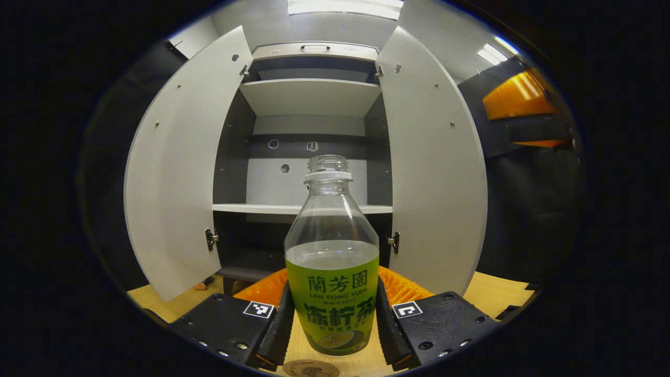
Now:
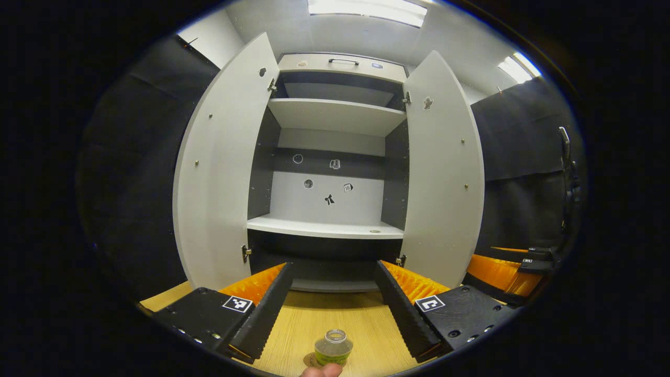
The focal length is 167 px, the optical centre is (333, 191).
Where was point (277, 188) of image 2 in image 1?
[253, 175]
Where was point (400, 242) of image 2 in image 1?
[389, 217]
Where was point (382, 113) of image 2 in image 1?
[355, 88]
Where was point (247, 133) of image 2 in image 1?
[216, 110]
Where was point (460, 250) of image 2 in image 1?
[469, 203]
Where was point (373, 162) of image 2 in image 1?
[353, 143]
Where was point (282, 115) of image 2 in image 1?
[255, 100]
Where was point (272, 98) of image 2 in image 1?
[244, 82]
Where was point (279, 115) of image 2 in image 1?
[252, 100]
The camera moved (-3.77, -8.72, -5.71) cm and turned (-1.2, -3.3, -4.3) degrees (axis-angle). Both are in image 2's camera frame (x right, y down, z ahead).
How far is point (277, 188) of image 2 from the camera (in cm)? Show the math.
In image 1: (253, 175)
Lens distortion: too large to triangulate
Depth by eye ≈ 66.2 cm
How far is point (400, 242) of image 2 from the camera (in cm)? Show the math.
In image 1: (389, 217)
Lens distortion: too large to triangulate
Depth by eye ≈ 44.7 cm
